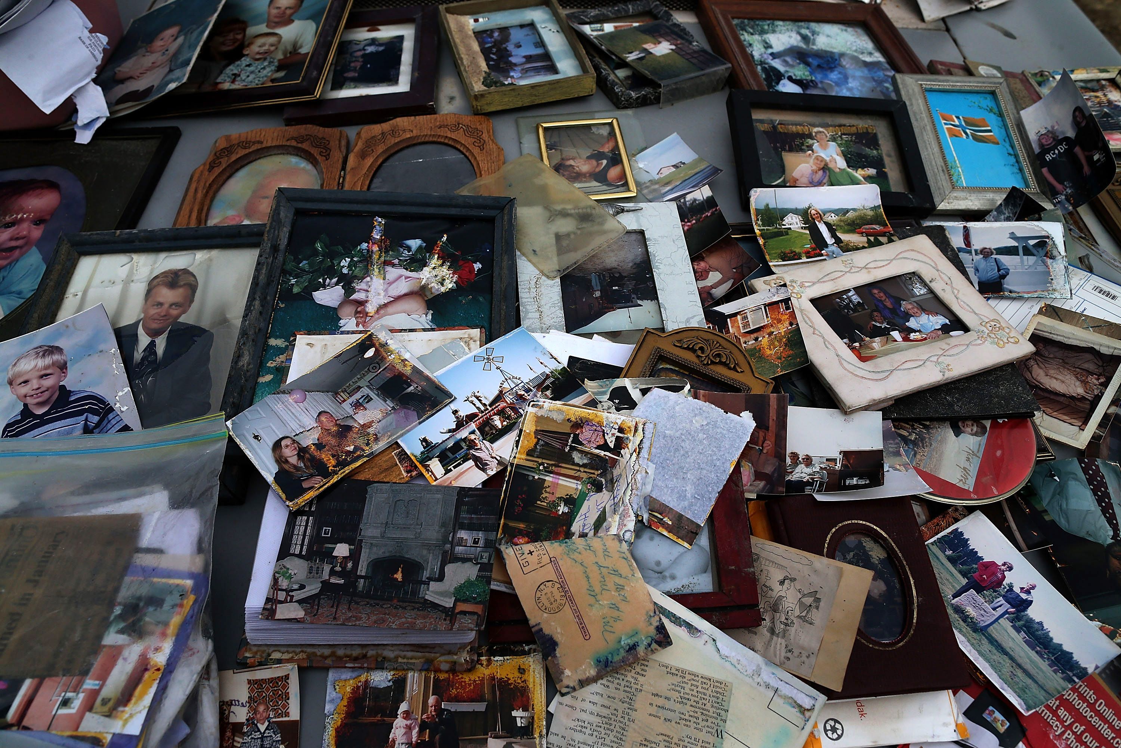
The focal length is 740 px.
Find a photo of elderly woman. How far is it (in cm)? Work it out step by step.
Pixel: (888, 316)
Edges: (814, 307), (960, 320)
Size in the image = √((960 - 814)² + (320 - 307)²) = 147 px
Physical size ≈ 13.4 cm
Distance = focal length · physical size / size in the image = 740 · 13.4 / 147 = 67.5 cm
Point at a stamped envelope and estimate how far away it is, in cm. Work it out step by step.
Pixel: (585, 607)
Edges: (531, 544), (632, 661)
Size in the image = √((632 - 531)² + (661 - 544)²) = 155 px
Physical size ≈ 10.7 cm
Distance = focal length · physical size / size in the image = 740 · 10.7 / 155 = 51.1 cm
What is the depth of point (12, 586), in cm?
46.6
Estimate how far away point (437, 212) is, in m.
0.673
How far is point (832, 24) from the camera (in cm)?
95.6
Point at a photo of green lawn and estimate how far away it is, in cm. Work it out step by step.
Pixel: (1001, 646)
Edges: (927, 546), (1048, 700)
Size in the image = √((1048 - 927)² + (700 - 546)²) = 196 px
Physical size ≈ 15.0 cm
Distance = focal length · physical size / size in the image = 740 · 15.0 / 196 = 56.6 cm
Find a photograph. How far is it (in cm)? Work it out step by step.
Pixel: (408, 277)
Edges: (274, 311), (493, 252)
Size in the image = √((493 - 274)² + (311 - 252)²) = 227 px
Physical size ≈ 20.0 cm
Distance = focal length · physical size / size in the image = 740 · 20.0 / 227 = 65.2 cm
